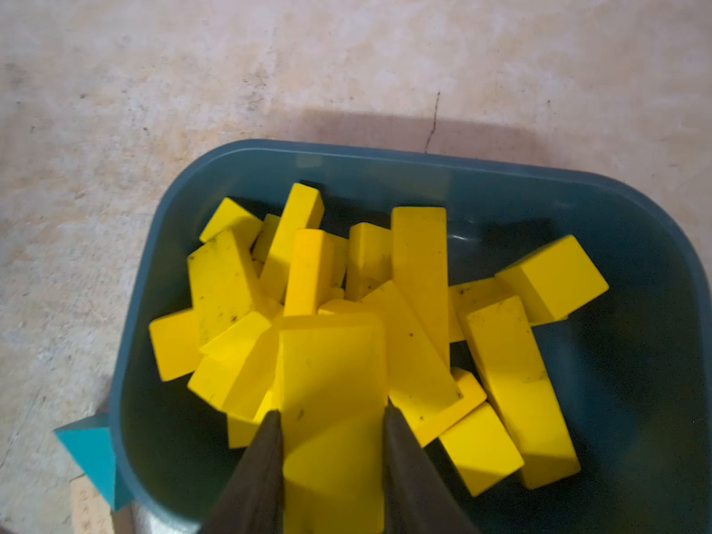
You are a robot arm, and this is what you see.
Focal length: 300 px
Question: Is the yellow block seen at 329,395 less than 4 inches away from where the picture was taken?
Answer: Yes.

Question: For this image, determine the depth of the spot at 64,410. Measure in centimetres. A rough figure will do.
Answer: Its depth is about 19 centimetres.

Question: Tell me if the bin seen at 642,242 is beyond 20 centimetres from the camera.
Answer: No.

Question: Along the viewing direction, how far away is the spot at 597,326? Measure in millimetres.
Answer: 177 millimetres, roughly.

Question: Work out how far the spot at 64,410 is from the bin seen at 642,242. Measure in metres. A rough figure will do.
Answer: About 0.34 metres, straight-line.

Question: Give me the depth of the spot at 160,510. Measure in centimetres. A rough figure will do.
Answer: About 12 centimetres from the camera.

